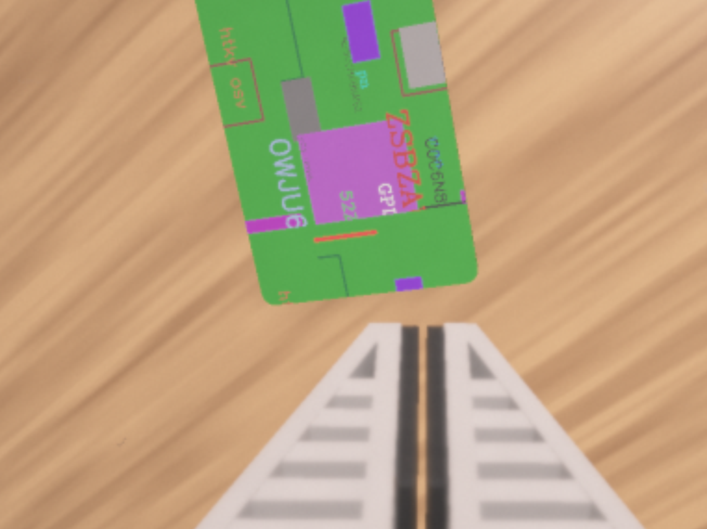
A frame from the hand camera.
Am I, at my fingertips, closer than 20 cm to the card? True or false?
true
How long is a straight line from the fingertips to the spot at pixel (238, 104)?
~11.8 cm
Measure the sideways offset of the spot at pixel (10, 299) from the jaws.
left by 10.9 cm
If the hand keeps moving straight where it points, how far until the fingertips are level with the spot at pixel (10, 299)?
~10.7 cm
